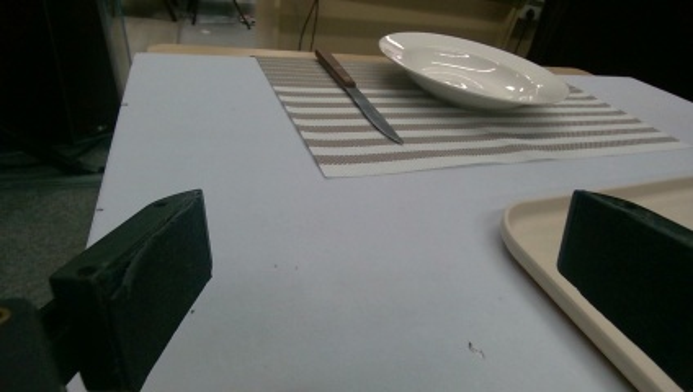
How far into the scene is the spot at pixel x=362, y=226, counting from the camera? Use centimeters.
It's roughly 20.2 centimetres from the lens.
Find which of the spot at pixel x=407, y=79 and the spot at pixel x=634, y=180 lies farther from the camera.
The spot at pixel x=407, y=79, it's more distant.
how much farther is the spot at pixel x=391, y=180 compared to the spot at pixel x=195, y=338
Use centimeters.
Close to 10.8 centimetres.
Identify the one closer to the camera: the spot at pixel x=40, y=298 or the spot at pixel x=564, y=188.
The spot at pixel x=564, y=188 is closest.
